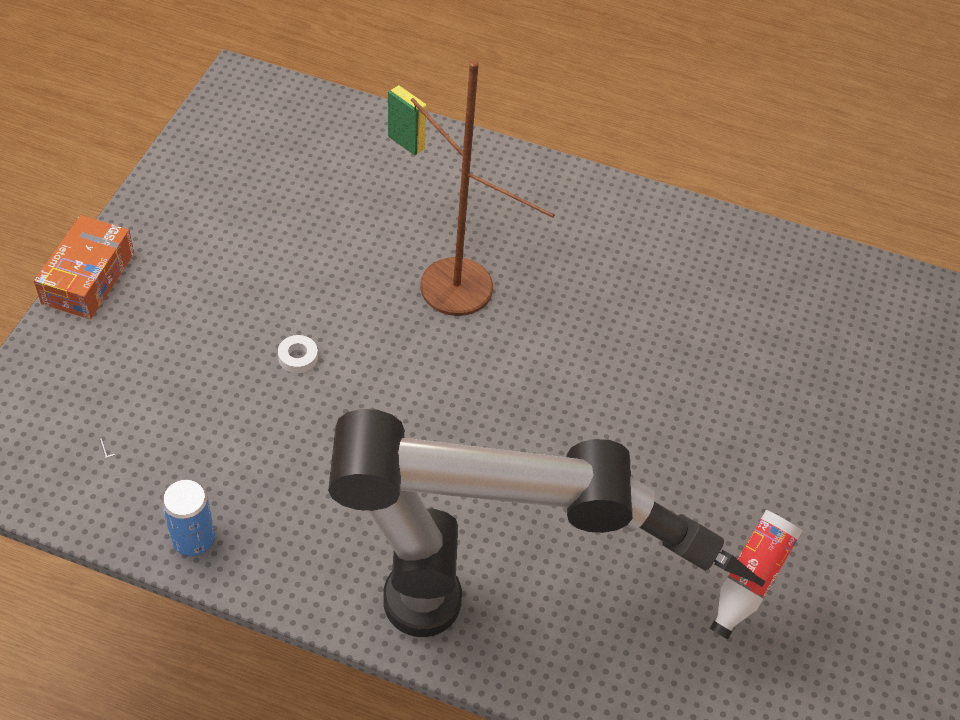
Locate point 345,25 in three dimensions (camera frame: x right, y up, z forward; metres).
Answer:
(-0.422, 1.050, 4.207)

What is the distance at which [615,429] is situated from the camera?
2.214 metres

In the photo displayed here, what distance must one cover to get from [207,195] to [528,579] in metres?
0.958

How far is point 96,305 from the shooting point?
2.284 m

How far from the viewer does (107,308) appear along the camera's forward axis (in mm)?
2296

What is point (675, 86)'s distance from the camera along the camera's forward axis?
413.6cm

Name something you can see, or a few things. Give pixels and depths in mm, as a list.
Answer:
- bottle [761, 563]: 1882 mm
- sponge [406, 120]: 2165 mm

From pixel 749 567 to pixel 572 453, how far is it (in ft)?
0.999

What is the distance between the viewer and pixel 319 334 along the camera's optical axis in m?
2.292

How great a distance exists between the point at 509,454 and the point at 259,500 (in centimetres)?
51.8

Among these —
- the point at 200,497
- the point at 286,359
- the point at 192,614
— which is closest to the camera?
the point at 200,497

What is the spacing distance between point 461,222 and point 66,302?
0.681 m

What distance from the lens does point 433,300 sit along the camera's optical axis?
2.334m

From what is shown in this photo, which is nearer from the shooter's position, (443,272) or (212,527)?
(212,527)

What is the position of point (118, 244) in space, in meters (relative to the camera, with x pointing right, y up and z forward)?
(-0.620, 0.198, 2.300)

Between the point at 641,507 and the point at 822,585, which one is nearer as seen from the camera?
the point at 641,507

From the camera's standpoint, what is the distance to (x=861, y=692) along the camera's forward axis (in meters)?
1.965

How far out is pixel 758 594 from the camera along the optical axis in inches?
74.14
